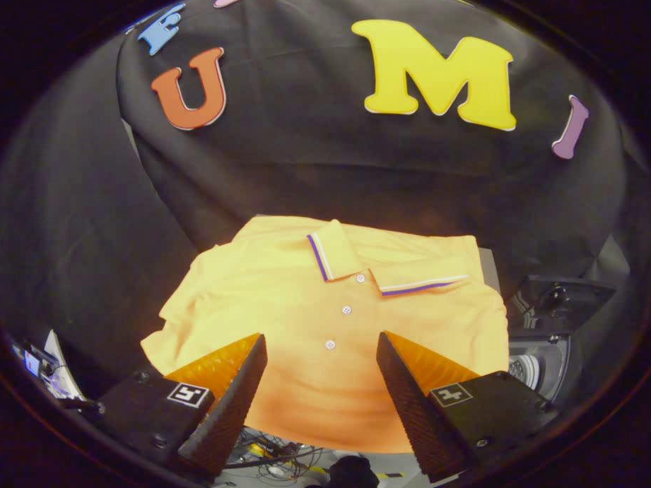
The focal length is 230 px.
### Pixel (183, 162) is further than pixel (490, 284) by how much in inches? Roughly is fine. Use a full sentence.
Relative to pixel (490, 284), pixel (183, 162) is further back by 16 inches.

### Pixel (308, 338) is further than pixel (281, 373) by how much in inches? Roughly is fine. Use a full sentence.
Relative to pixel (281, 373), pixel (308, 338) is further back by 1 inch.

### Pixel (394, 176) is further than pixel (331, 381) by how much in inches? Roughly is fine. Use a full sentence.
Relative to pixel (331, 381), pixel (394, 176) is further back by 15 inches.

### Guess how far pixel (301, 195) is from the lens. In inches, please. Roughly is fine. Use a full sentence.
Along the camera's viewing axis, pixel (301, 195) is 26 inches out.

